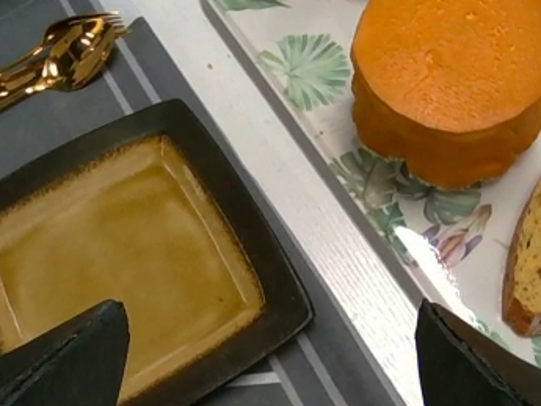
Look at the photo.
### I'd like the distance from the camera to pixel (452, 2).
It's about 34.7 centimeters away.

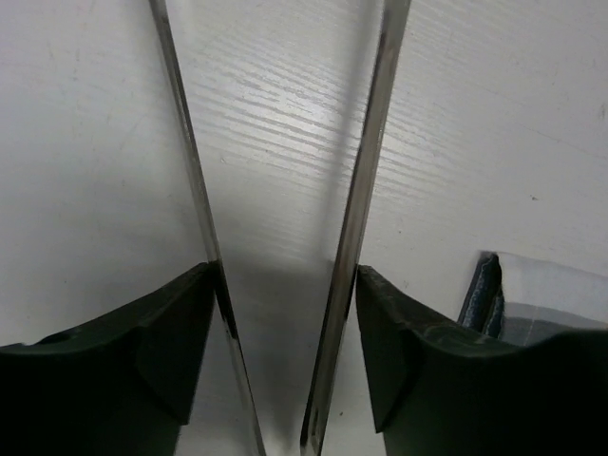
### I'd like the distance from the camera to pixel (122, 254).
It's about 14.9 centimeters away.

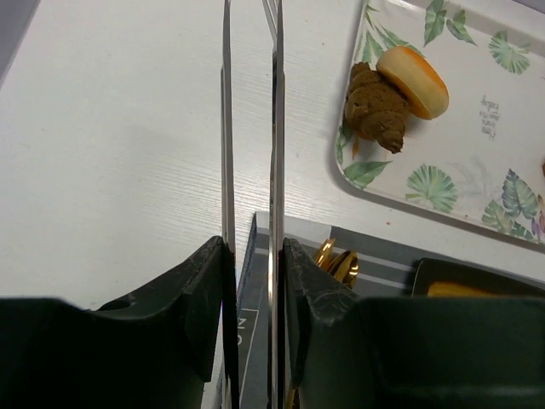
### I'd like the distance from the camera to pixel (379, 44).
It's about 44.0 centimeters away.

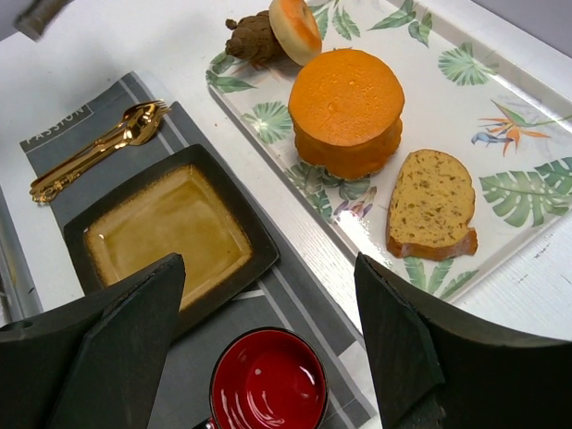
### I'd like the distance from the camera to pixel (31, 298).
It's about 41.8 centimeters away.

